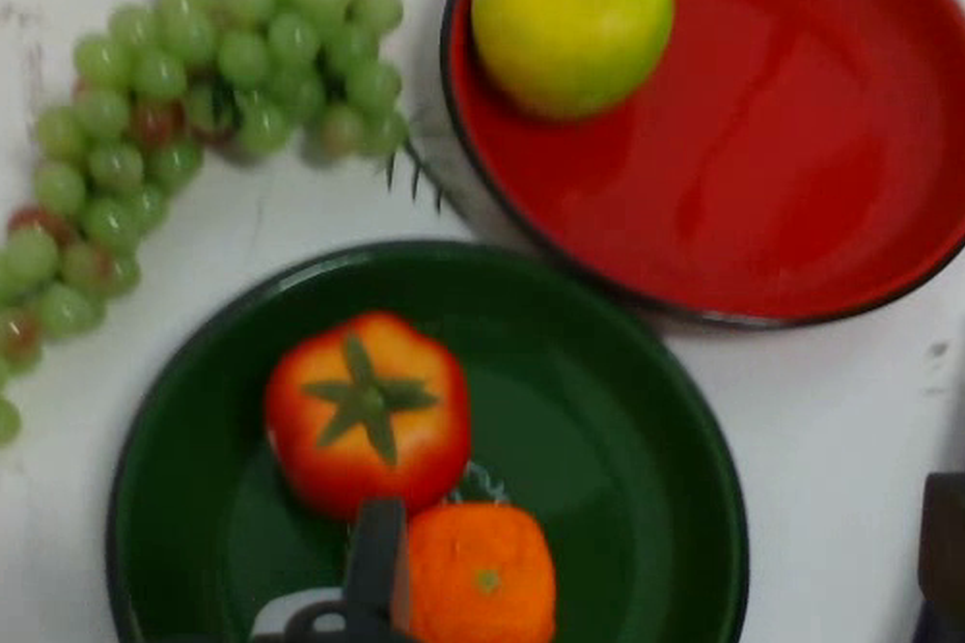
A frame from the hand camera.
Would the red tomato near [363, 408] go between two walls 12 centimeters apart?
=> yes
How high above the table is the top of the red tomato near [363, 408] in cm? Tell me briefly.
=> Its top is 5.9 centimeters up.
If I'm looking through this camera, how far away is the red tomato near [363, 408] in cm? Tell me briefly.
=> Somewhere near 38.5 centimeters.
